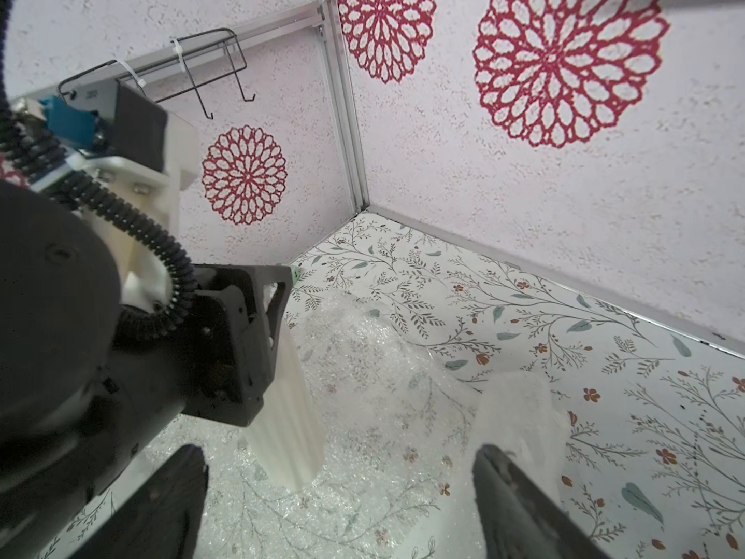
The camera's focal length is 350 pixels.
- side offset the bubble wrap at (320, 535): Left 2.0cm.
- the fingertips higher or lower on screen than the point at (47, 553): Higher.
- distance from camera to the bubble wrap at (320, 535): 35.2cm.
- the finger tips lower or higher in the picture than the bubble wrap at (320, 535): Higher.
